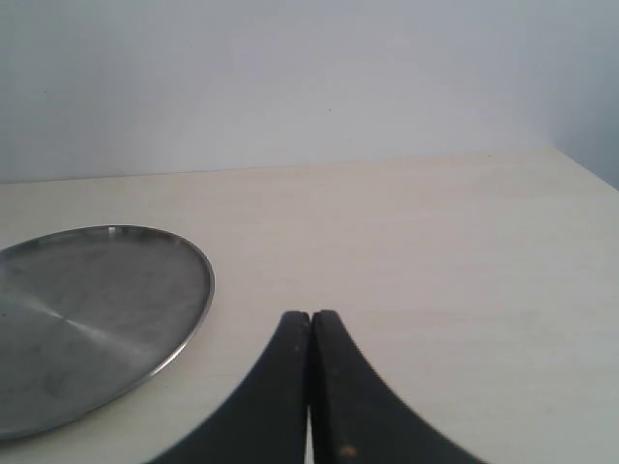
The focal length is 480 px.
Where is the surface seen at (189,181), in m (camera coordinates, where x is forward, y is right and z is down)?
(0.693, -0.172, -0.047)

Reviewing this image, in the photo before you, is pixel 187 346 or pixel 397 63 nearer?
pixel 187 346

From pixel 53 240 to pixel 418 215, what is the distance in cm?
43.3

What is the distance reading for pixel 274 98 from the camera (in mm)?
695

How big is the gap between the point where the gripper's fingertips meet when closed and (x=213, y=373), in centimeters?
28.4

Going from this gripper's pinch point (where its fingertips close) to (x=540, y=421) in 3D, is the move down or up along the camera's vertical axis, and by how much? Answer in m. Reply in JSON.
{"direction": "down", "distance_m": 0.111}

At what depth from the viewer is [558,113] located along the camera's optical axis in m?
0.730

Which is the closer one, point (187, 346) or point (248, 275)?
point (187, 346)

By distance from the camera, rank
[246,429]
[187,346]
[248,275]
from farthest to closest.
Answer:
[248,275] > [187,346] > [246,429]

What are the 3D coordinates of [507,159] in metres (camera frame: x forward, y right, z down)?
(0.727, 0.303, -0.082)

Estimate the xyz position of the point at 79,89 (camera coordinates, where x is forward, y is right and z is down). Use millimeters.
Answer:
(675, -319, -175)

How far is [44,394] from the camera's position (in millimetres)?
371

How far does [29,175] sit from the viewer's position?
0.740m

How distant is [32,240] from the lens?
555 mm

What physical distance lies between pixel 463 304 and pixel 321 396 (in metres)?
0.381

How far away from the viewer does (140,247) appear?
21.67 inches

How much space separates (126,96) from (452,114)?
47.8 centimetres

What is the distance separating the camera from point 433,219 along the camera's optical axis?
0.577 m

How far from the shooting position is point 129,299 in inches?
18.71

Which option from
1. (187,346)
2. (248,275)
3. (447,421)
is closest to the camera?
(447,421)

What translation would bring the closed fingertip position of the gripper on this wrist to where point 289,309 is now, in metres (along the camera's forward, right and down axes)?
(0.321, -0.018, 0.055)

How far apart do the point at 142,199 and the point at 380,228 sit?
32.4 centimetres

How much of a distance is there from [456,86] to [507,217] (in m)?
0.227

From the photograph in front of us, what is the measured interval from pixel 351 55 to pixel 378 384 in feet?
2.092

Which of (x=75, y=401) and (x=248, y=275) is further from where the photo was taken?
(x=248, y=275)

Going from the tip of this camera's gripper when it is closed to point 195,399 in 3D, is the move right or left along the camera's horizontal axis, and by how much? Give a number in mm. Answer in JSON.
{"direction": "left", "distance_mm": 84}

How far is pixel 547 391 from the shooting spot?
14.02 inches
